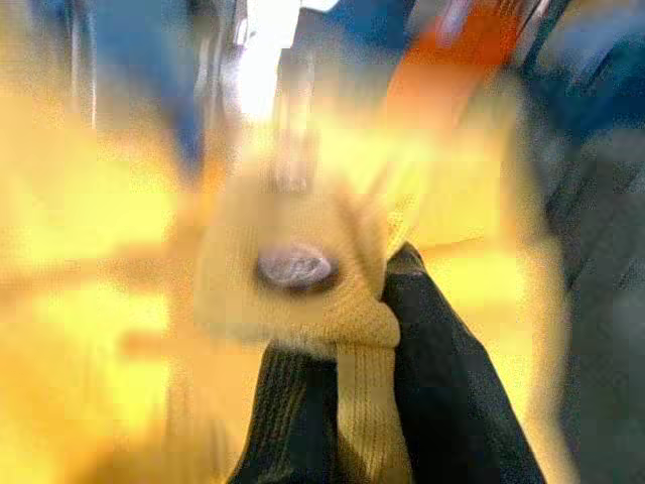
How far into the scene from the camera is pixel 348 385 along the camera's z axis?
60 millimetres

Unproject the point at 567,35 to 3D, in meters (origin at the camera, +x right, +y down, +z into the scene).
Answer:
(0.577, -0.480, 0.960)

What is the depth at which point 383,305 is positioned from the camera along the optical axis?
0.217ft

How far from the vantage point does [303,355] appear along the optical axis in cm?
6.1

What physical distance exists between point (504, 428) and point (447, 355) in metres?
0.01

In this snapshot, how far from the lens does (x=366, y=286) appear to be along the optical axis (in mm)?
67

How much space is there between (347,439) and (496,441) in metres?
0.02

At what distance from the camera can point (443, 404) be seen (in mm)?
58

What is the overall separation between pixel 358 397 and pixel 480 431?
0.02m

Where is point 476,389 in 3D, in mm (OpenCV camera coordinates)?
(22, 22, 60)

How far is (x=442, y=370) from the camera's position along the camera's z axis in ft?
0.20

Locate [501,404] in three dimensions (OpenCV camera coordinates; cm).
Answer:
(2.6, 2.4, 5.9)

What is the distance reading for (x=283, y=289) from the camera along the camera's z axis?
0.07 m

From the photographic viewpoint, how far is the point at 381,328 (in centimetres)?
6.3

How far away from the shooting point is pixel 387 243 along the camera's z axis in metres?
0.07

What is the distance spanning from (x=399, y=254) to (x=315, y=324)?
0.02 meters
